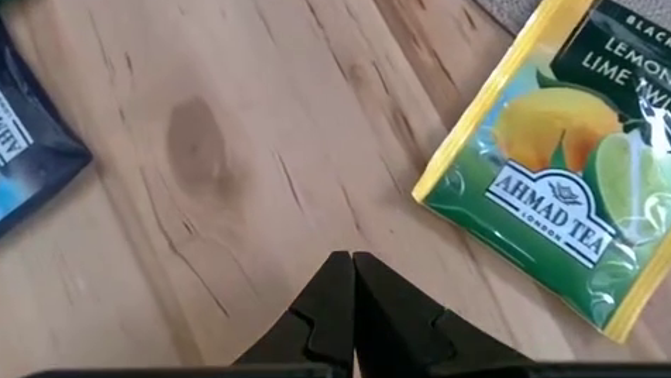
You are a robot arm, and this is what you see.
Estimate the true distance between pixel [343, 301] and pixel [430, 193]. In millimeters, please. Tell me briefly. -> It's about 52 mm.
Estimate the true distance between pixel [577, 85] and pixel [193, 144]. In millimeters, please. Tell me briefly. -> It's about 105 mm.
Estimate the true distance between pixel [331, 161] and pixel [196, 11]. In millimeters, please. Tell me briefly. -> It's about 61 mm.
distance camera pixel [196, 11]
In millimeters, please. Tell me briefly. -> The depth is 134 mm.
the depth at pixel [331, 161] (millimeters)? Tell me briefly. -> Roughly 126 mm from the viewpoint.
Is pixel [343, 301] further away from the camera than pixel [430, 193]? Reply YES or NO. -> NO
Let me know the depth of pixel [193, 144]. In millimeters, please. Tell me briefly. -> Roughly 128 mm.
